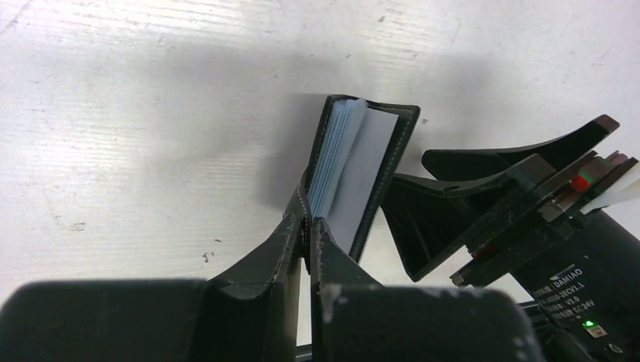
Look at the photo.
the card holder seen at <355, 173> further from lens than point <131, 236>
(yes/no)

no

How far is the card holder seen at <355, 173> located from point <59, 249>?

My estimate is 19.4 centimeters.

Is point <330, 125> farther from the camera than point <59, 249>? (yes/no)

no

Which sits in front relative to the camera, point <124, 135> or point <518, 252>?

Point <518, 252>, by the look of it.

